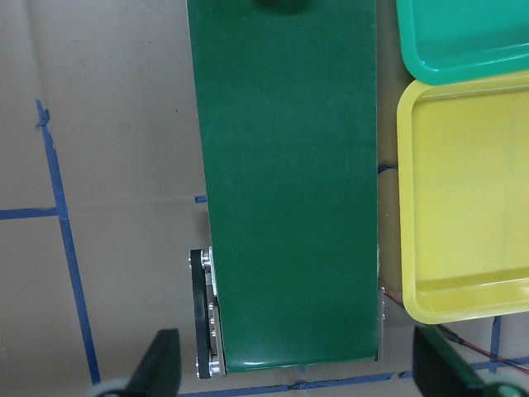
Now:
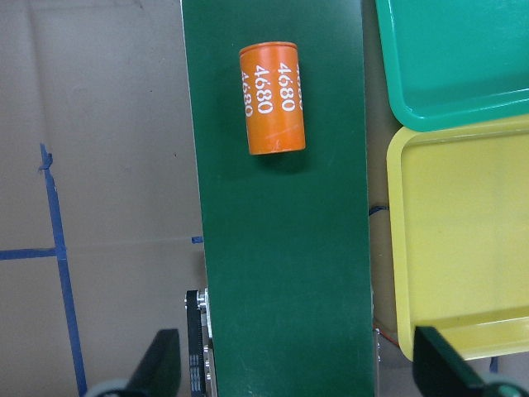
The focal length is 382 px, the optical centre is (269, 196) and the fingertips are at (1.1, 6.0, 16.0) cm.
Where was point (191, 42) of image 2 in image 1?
out of view
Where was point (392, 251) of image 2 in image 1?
[399, 212]
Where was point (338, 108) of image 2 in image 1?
[348, 60]
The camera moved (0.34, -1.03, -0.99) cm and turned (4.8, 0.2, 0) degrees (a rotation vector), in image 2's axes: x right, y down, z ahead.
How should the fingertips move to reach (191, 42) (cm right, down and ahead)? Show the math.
Same point in image 1: out of view, so can't triangulate
Depth by eye: about 31.0 cm
Right of the camera = (x - centre x) * depth / focal length = (191 - 269) * 31.0 / 382 = -6.3 cm
Down from the camera = (y - centre y) * depth / focal length = (42 - 196) * 31.0 / 382 = -12.5 cm
From the fingertips = (right, down, depth) - fingertips = (-6.3, -12.5, 31.0) - (1.1, 6.0, 16.0) = (-7.4, -18.5, 15.0) cm
Between the fingers? no
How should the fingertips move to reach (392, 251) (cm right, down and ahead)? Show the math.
Same point in image 1: (399, 212)
Lens distortion: small
Corrected for the turn = (399, 212) rotated by (-4.8, -0.2, 0) degrees = (398, 244)
Disparity in y = 244 - 251 = -7 px, too small to triangulate
Depth by eye: about 39.3 cm
Right of the camera = (x - centre x) * depth / focal length = (392 - 269) * 39.3 / 382 = 12.7 cm
Down from the camera = (y - centre y) * depth / focal length = (251 - 196) * 39.3 / 382 = 5.7 cm
From the fingertips = (right, down, depth) - fingertips = (12.7, 5.7, 39.3) - (1.1, 6.0, 16.0) = (11.6, -0.3, 23.3) cm
Between the fingers? no
